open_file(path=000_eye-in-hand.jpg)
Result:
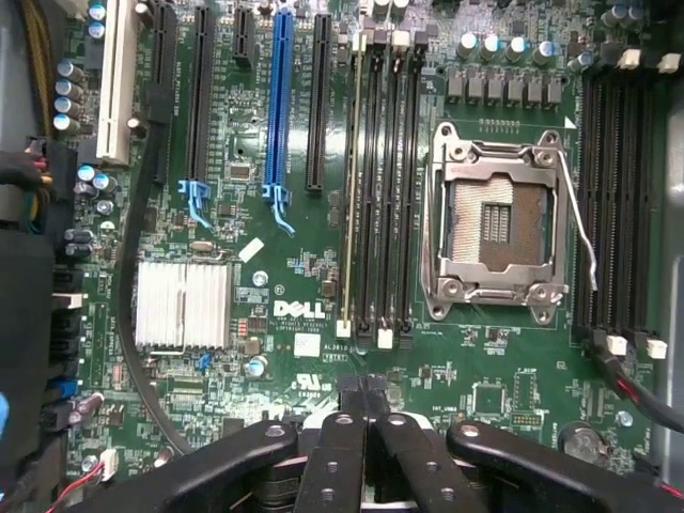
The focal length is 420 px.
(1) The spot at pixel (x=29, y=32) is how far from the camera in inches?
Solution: About 7.8 inches.
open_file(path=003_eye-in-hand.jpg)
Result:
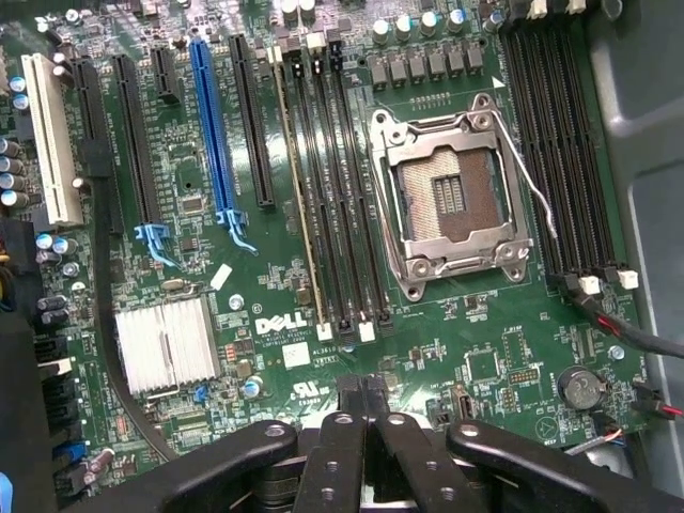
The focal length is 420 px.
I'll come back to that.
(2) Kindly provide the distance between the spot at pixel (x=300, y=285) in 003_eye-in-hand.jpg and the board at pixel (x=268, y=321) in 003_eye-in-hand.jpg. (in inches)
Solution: About 1.0 inches.
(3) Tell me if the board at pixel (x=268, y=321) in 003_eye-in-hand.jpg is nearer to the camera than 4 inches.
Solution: No.
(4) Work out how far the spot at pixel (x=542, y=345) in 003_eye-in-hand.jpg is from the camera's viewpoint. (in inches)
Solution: About 8.9 inches.
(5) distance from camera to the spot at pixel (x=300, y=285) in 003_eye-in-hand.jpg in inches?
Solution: About 8.7 inches.
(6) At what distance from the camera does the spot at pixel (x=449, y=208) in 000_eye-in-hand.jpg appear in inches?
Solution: About 8.6 inches.
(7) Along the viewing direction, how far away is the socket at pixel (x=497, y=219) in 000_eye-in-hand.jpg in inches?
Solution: About 8.7 inches.
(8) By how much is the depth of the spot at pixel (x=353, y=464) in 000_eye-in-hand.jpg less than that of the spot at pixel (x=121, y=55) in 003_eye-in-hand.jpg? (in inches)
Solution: 5.0 inches.
